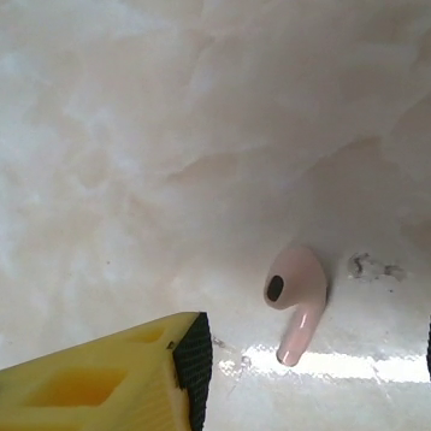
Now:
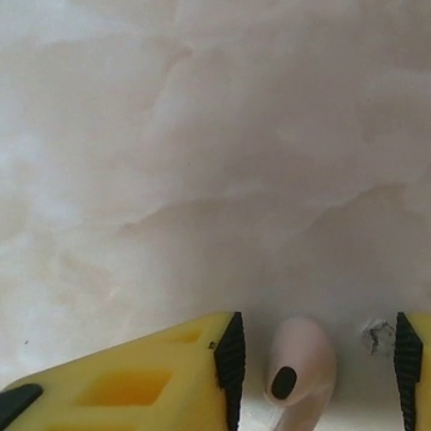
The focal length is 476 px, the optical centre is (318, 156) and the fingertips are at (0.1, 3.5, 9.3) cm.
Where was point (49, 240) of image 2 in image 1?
[121, 185]
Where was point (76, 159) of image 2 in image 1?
[137, 125]
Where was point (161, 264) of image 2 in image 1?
[197, 203]
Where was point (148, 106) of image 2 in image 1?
[185, 83]
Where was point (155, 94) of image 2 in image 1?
[190, 73]
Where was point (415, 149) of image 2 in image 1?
[387, 108]
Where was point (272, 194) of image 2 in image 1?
[275, 148]
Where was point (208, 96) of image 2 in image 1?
[227, 73]
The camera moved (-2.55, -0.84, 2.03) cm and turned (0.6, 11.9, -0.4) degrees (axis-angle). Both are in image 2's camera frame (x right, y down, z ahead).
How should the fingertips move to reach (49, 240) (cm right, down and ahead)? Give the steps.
Match in image 1: (121, 185)
Lens distortion: small
With the camera's turn undone = (121, 185) rotated by (-0.6, -11.9, 0.4) degrees = (-8, 192)
Disparity in x = -8 - 49 = -57 px
Pixels from centre = -8 - 318 = -326 px
Depth = (focal length × move right - pixels from centre × move ahead) / disparity = (476 × (-2.55) - (-326) × 2.03) / (-57) = (-1213.8 - (-661.78)) / (-57) = -552.02 / (-57) = 9.7 cm
Right of the camera = (x - centre x) × depth / focal length = (49 - 318) × 9.7 / 476 = -5.5 cm
Down from the camera = (y - centre y) × depth / focal length = (240 - 156) × 9.7 / 476 = 1.7 cm
Offset = (right, down, depth) - fingertips = (-5.5, 1.7, 9.7) - (0.1, 3.5, 9.3) = (-5.6, -1.8, 0.4) cm
Would the fingertips close on that exact spot? no
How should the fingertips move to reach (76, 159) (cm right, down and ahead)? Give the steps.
Match in image 1: (137, 125)
Lens distortion: small
With the camera's turn undone = (137, 125) rotated by (-0.6, -11.9, 0.4) degrees = (13, 125)
Disparity in x = 13 - 76 = -63 px
Pixels from centre = 13 - 318 = -305 px
Depth = (focal length × move right - pixels from centre × move ahead) / disparity = (476 × (-2.55) - (-305) × 2.03) / (-63) = (-1213.8 - (-619.15)) / (-63) = -594.65 / (-63) = 9.4 cm
Right of the camera = (x - centre x) × depth / focal length = (76 - 318) × 9.4 / 476 = -4.8 cm
Down from the camera = (y - centre y) × depth / focal length = (159 - 156) × 9.4 / 476 = 0.1 cm
Offset = (right, down, depth) - fingertips = (-4.8, 0.1, 9.4) - (0.1, 3.5, 9.3) = (-4.9, -3.4, 0.1) cm
Would the fingertips close on that exact spot? no
